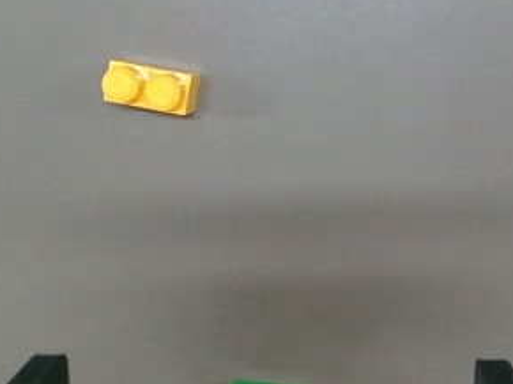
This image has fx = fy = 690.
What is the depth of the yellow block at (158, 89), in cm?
49.6
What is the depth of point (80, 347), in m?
0.56
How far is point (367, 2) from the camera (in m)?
0.54
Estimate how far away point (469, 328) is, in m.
0.56
